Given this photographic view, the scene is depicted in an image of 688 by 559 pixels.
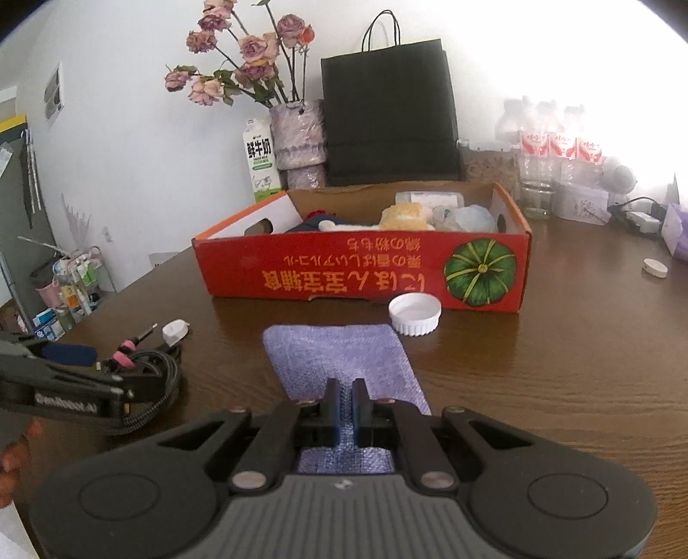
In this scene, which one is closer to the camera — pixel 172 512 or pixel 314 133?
pixel 172 512

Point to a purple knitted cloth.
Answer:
(344, 357)

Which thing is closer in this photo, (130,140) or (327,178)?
(327,178)

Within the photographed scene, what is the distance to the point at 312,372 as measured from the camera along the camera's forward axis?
171mm

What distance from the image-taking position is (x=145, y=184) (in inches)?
39.42

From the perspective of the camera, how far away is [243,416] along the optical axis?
83 millimetres

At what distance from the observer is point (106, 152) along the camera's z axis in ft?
3.27

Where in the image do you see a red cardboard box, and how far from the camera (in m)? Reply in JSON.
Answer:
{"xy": [361, 271], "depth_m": 0.267}

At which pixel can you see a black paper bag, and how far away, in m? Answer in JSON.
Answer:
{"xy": [389, 116], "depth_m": 0.511}

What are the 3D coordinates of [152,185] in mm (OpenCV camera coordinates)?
(-731, -473, 988)

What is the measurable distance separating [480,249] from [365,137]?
440 millimetres

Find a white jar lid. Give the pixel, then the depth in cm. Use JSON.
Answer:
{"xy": [415, 314], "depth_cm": 24.1}

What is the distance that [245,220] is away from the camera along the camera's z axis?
390 mm

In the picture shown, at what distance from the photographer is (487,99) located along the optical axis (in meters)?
0.50

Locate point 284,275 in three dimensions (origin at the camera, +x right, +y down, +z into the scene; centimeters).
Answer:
(-5.7, -3.2, 29.5)

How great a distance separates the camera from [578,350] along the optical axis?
193 mm

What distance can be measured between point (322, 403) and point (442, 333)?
15.7 centimetres

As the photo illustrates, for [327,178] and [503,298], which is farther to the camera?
[327,178]

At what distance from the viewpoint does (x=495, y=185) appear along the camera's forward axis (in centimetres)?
37.8

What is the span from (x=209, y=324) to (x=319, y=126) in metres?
0.50

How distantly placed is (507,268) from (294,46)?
559 mm
